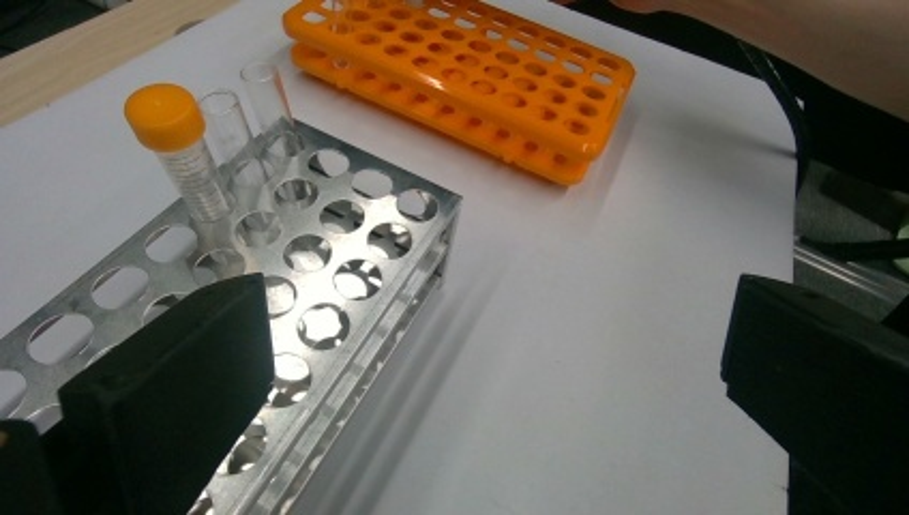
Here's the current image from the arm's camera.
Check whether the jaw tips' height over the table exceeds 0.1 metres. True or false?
true
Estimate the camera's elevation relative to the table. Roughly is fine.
The camera is at 0.23 metres.
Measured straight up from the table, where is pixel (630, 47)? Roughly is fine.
Its height is 0.00 metres.
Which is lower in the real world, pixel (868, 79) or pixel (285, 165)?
It's pixel (285, 165).
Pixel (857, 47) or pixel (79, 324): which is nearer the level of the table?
It's pixel (79, 324).
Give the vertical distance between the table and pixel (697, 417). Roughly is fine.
It's 0.00 metres up.
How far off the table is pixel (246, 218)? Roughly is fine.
It's 0.07 metres up.
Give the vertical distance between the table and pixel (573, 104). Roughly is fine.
It's 0.05 metres up.
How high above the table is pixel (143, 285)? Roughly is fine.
Its height is 0.07 metres.
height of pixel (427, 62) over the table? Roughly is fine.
It's 0.04 metres up.
